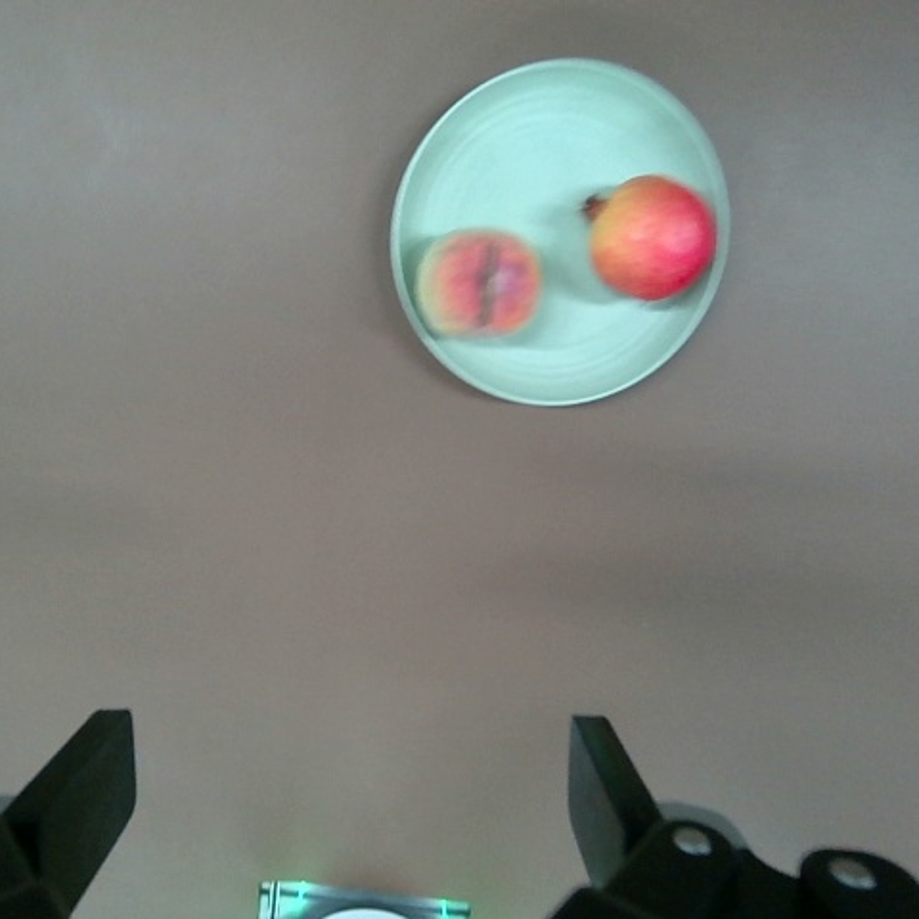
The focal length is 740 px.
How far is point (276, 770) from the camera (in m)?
0.64
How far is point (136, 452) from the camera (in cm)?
57.4
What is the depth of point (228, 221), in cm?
52.8
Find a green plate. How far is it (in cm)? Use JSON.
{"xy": [558, 136], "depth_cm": 50.4}
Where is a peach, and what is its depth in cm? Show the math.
Position in the image: (479, 286)
Edges: (418, 283), (538, 283)
Apparent size = 538 - 418 = 120 px
Real size ≈ 7.3 cm
Distance from the camera = focal length × real size / apparent size = 740 × 7.3 / 120 = 45.0 cm
